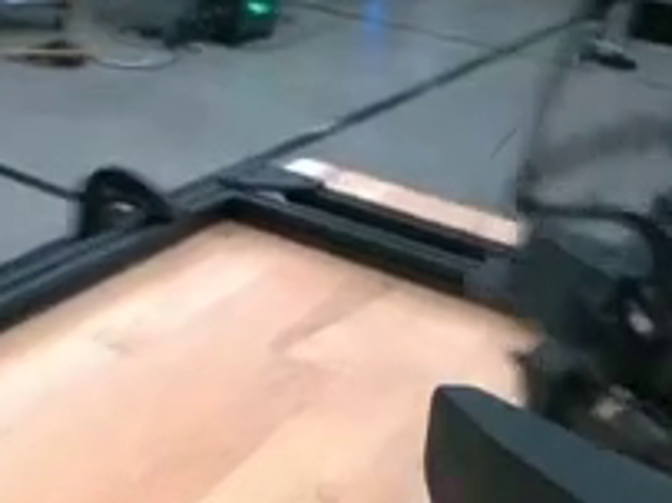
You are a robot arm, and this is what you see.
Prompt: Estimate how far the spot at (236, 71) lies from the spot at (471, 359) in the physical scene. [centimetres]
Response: 427.1 cm

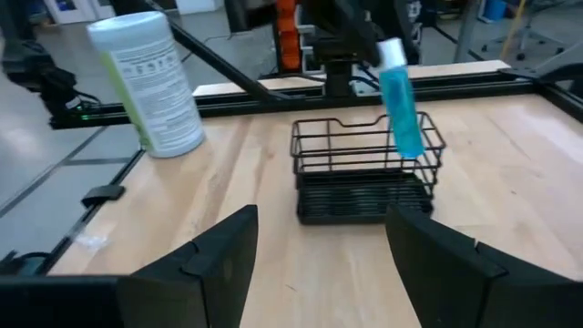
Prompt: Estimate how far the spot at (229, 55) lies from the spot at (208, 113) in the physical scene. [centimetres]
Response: 323.2 cm

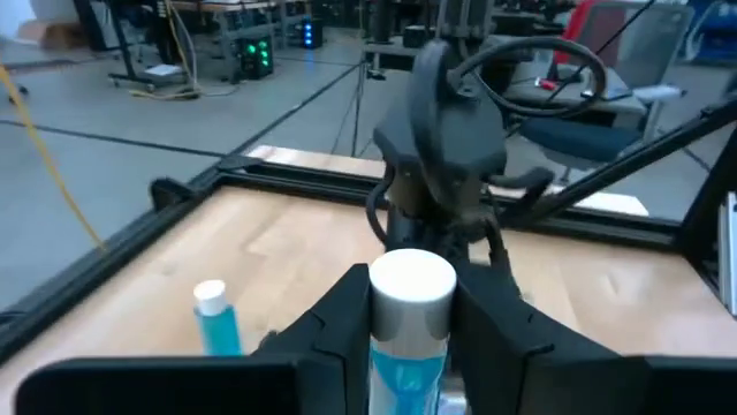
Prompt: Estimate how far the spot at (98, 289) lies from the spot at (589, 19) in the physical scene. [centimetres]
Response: 249.7 cm

